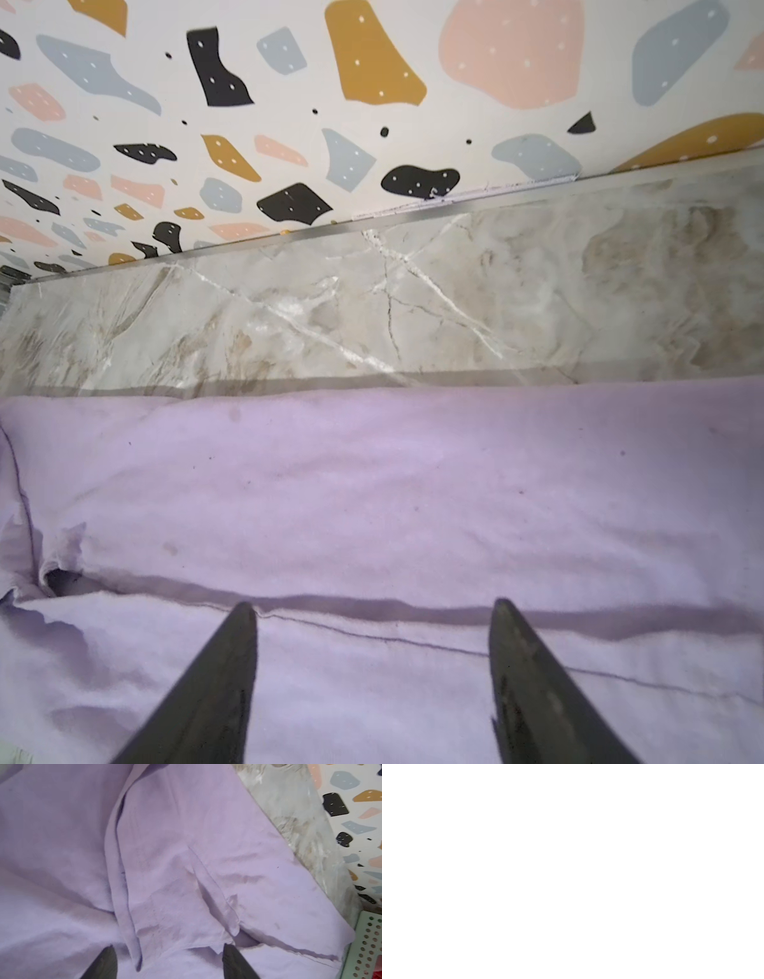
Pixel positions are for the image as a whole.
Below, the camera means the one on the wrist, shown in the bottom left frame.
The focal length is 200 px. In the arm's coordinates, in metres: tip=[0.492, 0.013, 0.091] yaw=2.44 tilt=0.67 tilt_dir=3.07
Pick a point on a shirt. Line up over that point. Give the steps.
Shirt: at (45, 843)
Going straight down, the gripper lands at: (116, 906)
Offset right in the picture ≈ -0.046 m
Offset up in the picture ≈ 0.049 m
Picture right, in the arm's axes = (cos(yaw), sin(yaw)) = (cos(2.44), sin(2.44)) = (-0.764, 0.645)
Picture up, in the arm's axes = (-sin(yaw), cos(yaw)) = (-0.645, -0.764)
Move = offset right × picture right + offset up × picture up = -0.046 × (-0.764, 0.645) + 0.049 × (-0.645, -0.764) = (0.004, -0.067) m
Goal = tip + move = (0.492, 0.013) + (0.004, -0.067) = (0.496, -0.054) m
Length of the move = √(0.004² + (-0.067)²) = 0.067 m
Lined up before the move (within 0.02 m)? 0.067 ≥ 0.02, so no
